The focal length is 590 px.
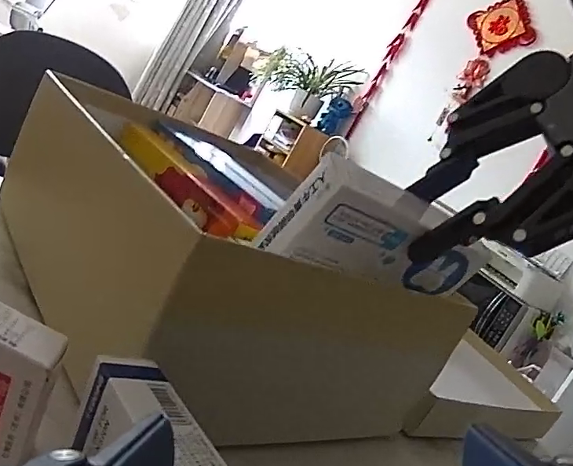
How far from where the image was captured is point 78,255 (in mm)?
297

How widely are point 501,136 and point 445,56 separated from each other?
121.82 inches

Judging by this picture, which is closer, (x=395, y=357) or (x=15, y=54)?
(x=395, y=357)

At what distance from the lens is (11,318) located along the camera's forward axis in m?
0.206

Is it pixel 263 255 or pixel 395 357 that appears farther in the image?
pixel 395 357

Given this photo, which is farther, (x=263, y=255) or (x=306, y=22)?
(x=306, y=22)

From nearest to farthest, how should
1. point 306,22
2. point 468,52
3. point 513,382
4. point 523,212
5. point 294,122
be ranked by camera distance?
1. point 523,212
2. point 513,382
3. point 468,52
4. point 294,122
5. point 306,22

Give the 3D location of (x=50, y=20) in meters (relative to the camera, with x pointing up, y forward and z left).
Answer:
(1.728, 4.222, 1.890)

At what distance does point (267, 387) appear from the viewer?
28.7 centimetres

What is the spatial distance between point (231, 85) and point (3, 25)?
199.6 centimetres

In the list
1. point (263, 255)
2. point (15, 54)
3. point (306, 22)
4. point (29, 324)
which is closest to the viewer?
point (29, 324)

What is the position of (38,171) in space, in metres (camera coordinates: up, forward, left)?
(0.044, 0.374, 0.169)

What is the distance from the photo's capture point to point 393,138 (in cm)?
332.9

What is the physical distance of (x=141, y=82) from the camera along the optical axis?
469.9 cm

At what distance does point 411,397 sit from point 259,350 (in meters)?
0.162

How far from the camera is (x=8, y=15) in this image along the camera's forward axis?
3.875 metres

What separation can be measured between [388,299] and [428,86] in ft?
10.326

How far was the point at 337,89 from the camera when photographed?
12.175ft

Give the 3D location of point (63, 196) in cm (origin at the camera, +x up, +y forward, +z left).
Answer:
(2.3, 33.0, 13.2)

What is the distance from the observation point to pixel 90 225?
0.960 feet

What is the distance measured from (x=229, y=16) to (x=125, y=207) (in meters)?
4.952

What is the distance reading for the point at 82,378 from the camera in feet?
0.875

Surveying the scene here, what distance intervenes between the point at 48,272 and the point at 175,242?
0.134 meters
